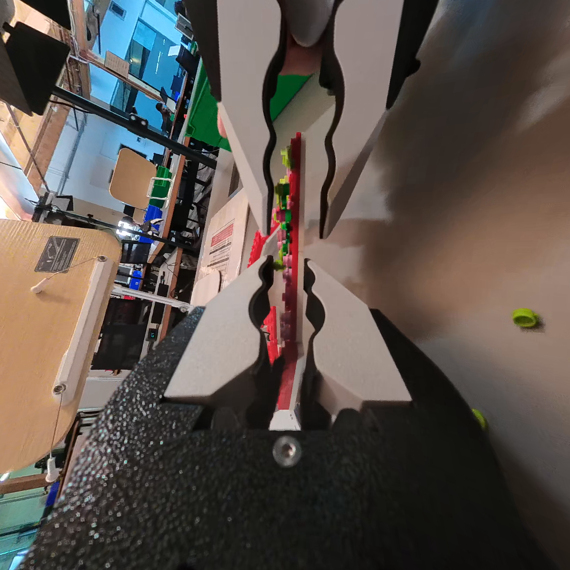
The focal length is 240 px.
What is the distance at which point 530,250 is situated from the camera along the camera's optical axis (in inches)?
3.89

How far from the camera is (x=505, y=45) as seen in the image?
0.123m

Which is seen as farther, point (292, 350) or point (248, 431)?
point (292, 350)

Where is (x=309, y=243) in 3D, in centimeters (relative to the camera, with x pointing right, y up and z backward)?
(2.3, 3.8, -22.3)

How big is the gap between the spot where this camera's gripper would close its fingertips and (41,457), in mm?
354

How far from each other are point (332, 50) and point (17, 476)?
25.568 ft

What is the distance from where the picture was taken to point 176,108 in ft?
15.043

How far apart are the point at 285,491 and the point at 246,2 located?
0.152 meters

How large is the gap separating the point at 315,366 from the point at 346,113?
0.345ft

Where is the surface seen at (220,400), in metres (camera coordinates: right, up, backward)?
(-0.017, -0.031, -0.064)

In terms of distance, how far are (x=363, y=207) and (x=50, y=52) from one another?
68.3cm

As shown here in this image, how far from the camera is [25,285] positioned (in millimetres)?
341

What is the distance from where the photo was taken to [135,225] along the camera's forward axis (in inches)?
174.78

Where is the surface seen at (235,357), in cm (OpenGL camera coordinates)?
(-1.5, -2.3, -7.4)

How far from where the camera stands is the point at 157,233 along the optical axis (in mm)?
1720

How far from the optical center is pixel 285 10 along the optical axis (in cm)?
10.9

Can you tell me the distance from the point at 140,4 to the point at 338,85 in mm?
7813

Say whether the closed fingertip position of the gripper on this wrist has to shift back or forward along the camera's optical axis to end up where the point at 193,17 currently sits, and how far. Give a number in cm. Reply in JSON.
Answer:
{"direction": "back", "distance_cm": 6.0}

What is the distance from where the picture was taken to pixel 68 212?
4.129 ft

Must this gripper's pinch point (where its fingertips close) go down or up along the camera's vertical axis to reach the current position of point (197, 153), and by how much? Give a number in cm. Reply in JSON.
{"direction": "up", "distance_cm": 31.5}

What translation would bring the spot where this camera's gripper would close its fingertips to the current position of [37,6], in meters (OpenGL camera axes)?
(-0.441, 0.481, -0.273)

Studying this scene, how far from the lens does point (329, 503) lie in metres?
0.043

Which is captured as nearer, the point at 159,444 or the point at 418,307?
the point at 159,444

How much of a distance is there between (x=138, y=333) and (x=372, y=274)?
9.210ft

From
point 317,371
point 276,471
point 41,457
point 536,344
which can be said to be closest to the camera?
point 276,471

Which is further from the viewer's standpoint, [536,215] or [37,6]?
[37,6]

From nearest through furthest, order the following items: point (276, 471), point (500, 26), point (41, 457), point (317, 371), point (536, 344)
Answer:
point (276, 471)
point (317, 371)
point (536, 344)
point (500, 26)
point (41, 457)
